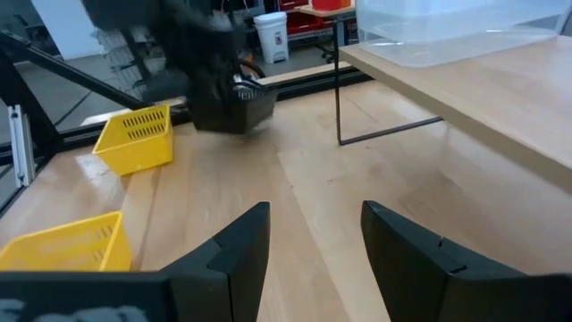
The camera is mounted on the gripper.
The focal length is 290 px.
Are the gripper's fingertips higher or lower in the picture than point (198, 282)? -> higher
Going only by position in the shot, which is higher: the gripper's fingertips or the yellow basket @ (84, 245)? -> the gripper's fingertips
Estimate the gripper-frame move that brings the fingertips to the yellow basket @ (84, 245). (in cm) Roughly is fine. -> 23 left, 13 down, 16 forward
